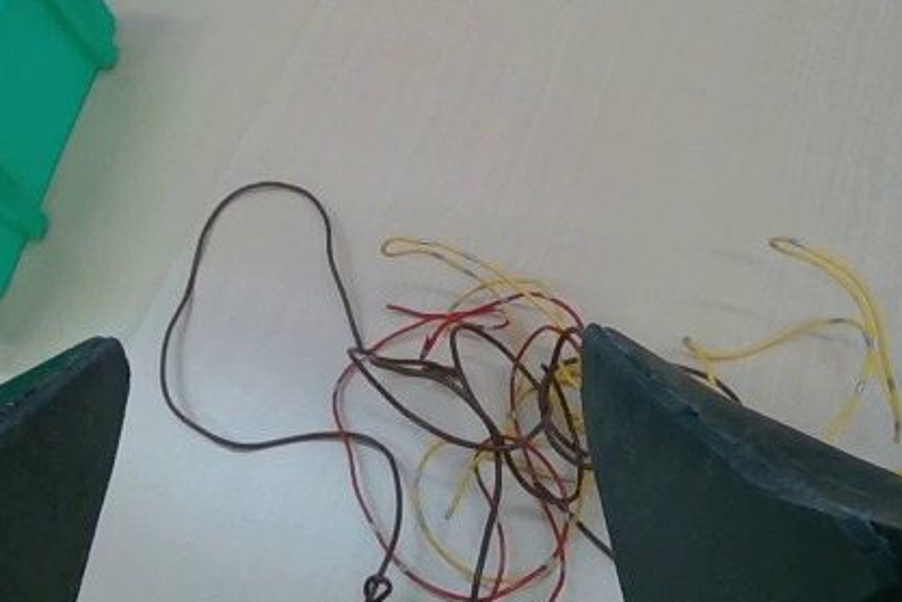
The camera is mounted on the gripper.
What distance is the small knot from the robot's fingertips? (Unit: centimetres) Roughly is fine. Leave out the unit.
15
